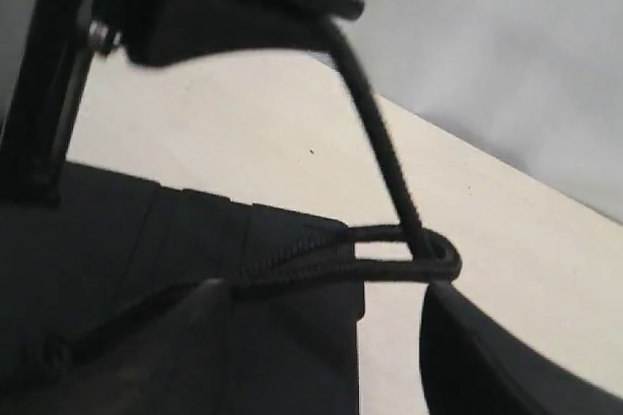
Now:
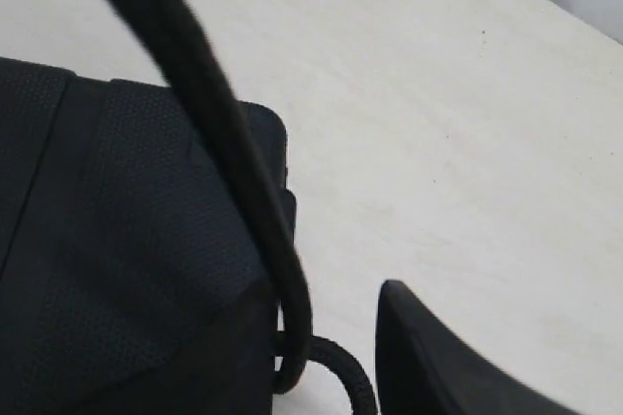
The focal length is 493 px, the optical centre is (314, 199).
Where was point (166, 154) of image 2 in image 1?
[288, 240]
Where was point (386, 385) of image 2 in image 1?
on the gripper
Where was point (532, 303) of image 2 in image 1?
hidden
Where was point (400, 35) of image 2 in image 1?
[412, 180]
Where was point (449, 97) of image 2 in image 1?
[452, 221]
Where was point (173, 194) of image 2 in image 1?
[295, 262]
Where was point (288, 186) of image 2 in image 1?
hidden
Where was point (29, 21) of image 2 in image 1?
[169, 171]
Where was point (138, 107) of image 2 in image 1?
[269, 214]
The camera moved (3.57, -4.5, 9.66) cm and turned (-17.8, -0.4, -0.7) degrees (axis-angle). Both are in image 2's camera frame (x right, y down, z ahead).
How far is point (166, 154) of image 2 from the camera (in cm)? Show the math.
Match in image 1: (288, 240)
Lens distortion: small
With the camera's turn undone = (288, 240) rotated by (17.8, 0.4, 0.7) degrees = (291, 84)
Parallax in x = 291 − 166 = 125 px
Pixels from centre = 291 − 314 = -23 px
Depth = (focal length × move right − pixels from centre × move ahead) ÷ parallax = (493 × 3.57 − (-23) × 9.66) ÷ 125 = (1760.01 − (-222.18)) ÷ 125 = 1982.19 ÷ 125 = 15.9 cm
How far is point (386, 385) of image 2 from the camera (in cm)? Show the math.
Match in image 1: it moves with the camera, so can't triangulate
Depth by eye ≈ 10.5 cm
